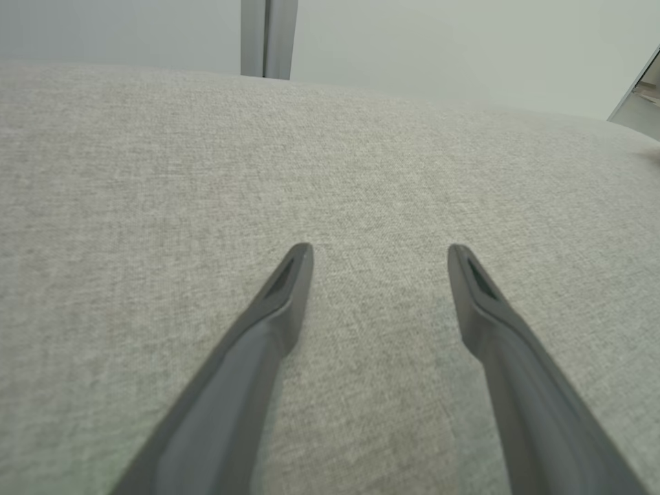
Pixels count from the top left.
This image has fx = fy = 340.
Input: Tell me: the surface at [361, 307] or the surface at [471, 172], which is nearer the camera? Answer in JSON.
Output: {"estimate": "surface at [361, 307]"}
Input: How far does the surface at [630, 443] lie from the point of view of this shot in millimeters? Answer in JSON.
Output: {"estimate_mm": 88}
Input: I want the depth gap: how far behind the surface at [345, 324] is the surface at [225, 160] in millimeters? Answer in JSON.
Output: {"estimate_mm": 47}
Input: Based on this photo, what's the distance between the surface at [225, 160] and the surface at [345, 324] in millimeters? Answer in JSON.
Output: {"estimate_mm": 91}
